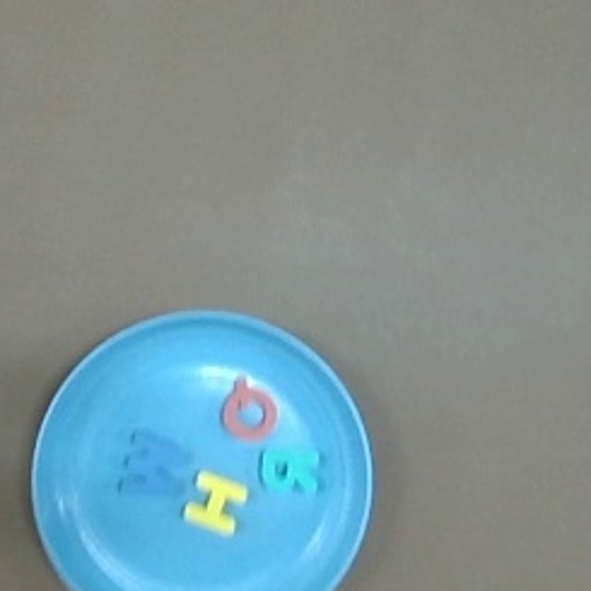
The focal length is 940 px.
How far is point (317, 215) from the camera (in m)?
0.564
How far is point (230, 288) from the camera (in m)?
0.563
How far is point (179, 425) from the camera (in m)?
0.560
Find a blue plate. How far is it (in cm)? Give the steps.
Location: (203, 454)
Endpoints: (41, 427), (364, 535)
Size in the image = √((364 - 41)² + (535 - 427)²) = 341 px
True size ≈ 19.8 cm
Distance from the camera = focal length · true size / size in the image = 940 · 19.8 / 341 = 54.6 cm
